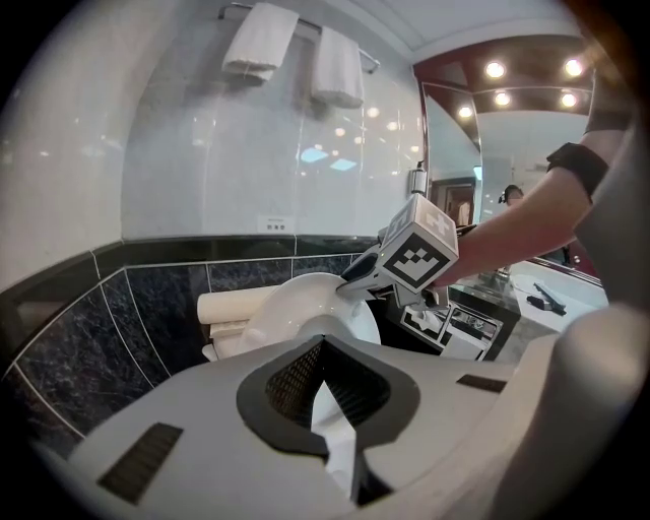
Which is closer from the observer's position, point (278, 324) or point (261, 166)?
point (278, 324)

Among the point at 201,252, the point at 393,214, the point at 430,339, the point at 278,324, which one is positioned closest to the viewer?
the point at 278,324

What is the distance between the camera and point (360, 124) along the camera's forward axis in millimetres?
439

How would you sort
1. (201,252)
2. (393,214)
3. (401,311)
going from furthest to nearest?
(393,214)
(401,311)
(201,252)

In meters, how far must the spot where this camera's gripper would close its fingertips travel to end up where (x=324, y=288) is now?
0.166

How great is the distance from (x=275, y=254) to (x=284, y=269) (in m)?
0.055

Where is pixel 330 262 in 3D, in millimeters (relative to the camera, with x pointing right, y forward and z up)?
(28, 521, -16)

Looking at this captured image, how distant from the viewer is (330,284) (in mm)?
280

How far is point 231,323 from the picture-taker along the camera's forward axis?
1.028 ft

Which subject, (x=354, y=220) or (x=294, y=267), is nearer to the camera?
(x=294, y=267)

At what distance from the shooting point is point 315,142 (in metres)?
0.386

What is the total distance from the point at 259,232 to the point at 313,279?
0.699 ft

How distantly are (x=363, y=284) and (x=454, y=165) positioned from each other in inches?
43.34

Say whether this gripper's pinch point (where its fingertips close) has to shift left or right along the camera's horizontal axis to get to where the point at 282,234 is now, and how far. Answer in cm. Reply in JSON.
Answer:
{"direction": "left", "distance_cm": 11.7}

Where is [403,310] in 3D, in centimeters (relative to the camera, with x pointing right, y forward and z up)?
(30.4, 51.8, -19.6)

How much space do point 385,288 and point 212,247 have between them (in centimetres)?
38.5

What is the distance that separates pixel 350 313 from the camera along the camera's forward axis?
0.292 metres

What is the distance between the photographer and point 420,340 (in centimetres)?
45.6

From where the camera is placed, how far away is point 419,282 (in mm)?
154

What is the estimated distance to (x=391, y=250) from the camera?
15.0cm

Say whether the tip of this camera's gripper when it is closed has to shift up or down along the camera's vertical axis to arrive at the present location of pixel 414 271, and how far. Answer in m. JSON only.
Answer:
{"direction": "up", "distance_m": 0.038}

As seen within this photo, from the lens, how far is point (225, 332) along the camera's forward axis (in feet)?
0.942

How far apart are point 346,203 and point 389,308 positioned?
439 mm

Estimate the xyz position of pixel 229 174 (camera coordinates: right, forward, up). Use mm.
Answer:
(-221, 306, 199)

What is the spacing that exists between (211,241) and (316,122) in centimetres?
44.1

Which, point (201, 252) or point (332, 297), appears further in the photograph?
point (201, 252)

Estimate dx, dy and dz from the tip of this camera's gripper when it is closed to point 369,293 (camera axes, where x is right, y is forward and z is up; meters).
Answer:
(0.064, 0.118, -0.001)
